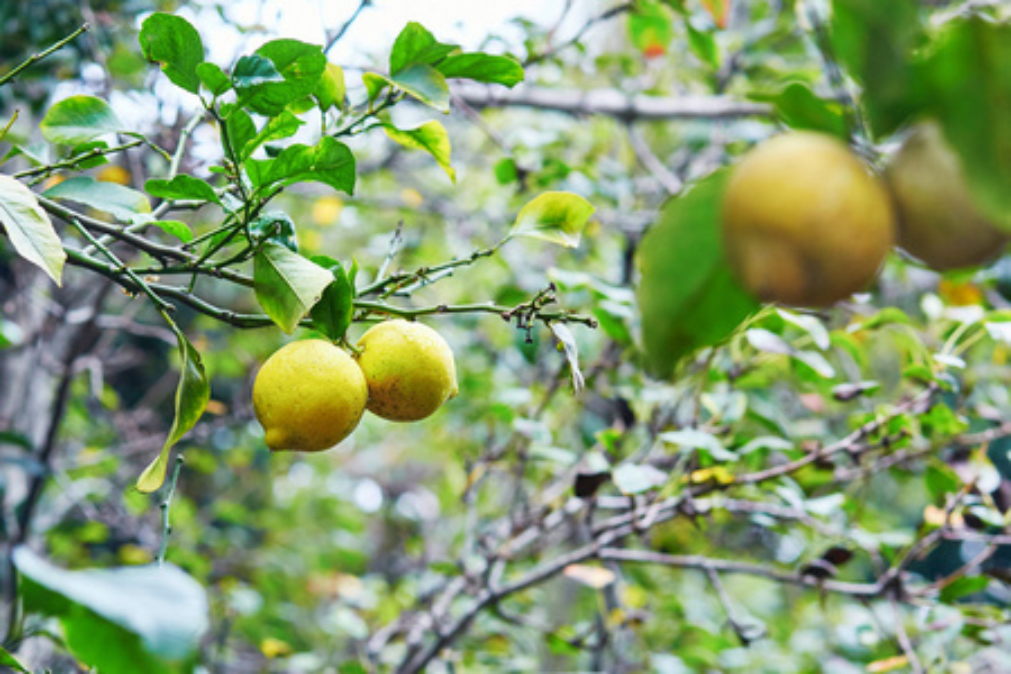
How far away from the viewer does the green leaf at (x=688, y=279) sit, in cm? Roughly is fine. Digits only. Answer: 43
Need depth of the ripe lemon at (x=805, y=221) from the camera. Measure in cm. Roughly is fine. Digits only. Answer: 40
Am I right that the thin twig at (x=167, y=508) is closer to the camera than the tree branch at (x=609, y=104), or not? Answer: yes
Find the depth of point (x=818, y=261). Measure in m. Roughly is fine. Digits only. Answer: 0.40
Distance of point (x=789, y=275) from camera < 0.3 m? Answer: no
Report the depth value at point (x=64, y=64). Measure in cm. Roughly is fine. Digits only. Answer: 165
